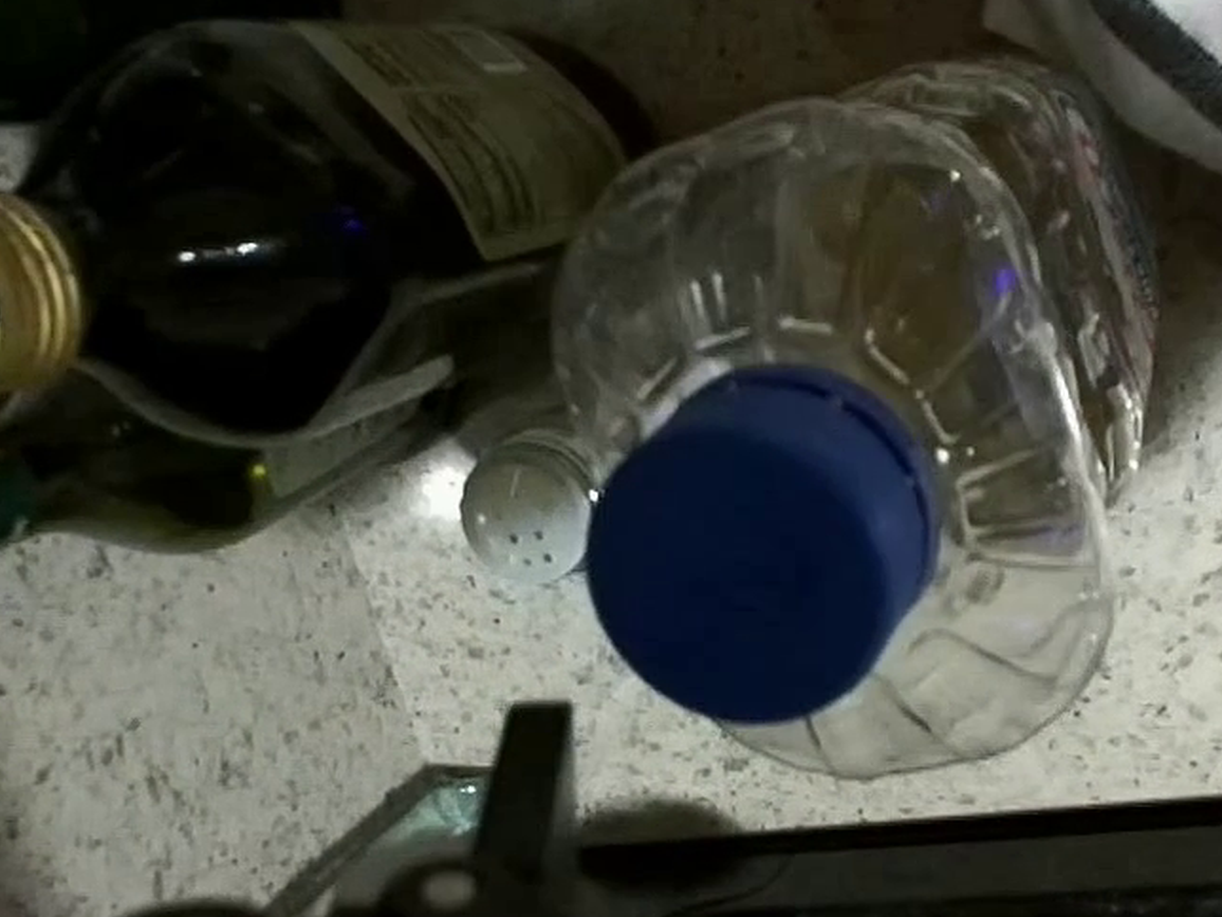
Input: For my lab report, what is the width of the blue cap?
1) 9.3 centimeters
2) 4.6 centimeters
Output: 2
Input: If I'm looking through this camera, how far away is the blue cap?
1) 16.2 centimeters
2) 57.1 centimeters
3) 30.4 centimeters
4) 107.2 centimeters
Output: 1
